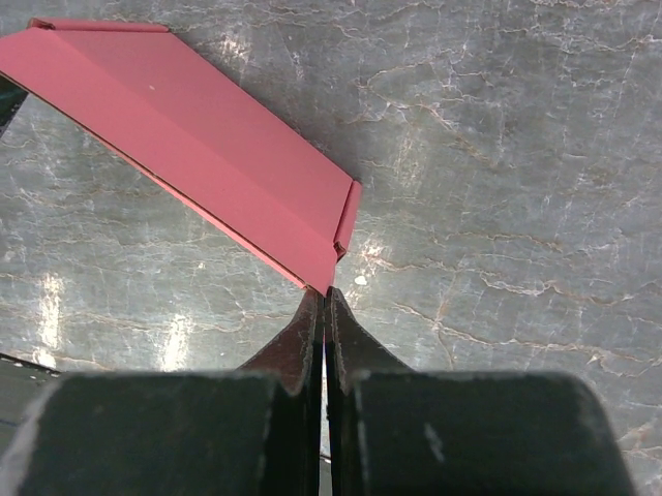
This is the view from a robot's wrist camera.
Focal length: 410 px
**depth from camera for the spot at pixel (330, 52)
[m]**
0.197 m

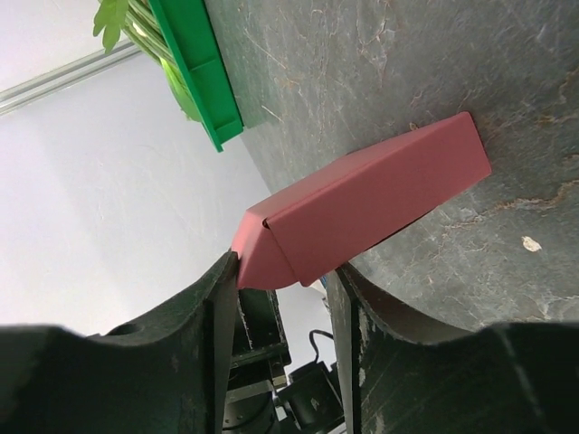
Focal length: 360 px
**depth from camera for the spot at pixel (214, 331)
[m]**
0.092 m

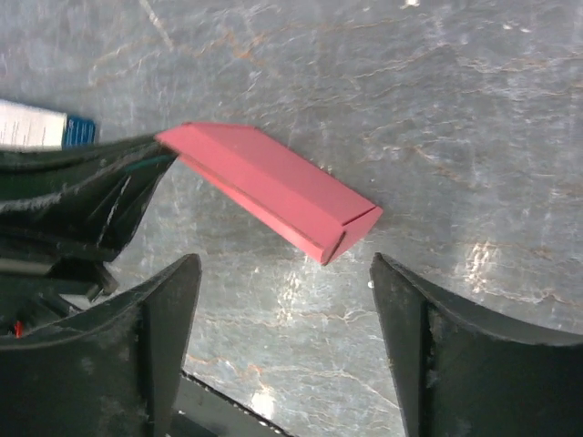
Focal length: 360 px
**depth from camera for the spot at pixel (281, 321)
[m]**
0.300 m

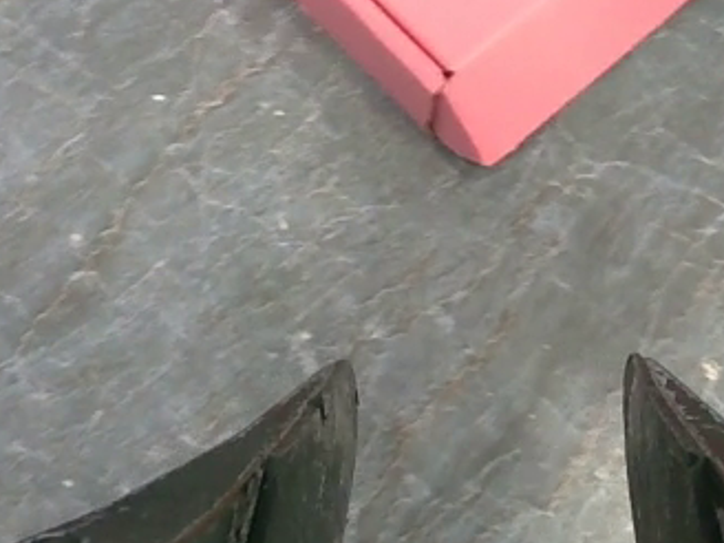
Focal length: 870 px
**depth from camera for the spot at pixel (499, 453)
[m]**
0.191 m

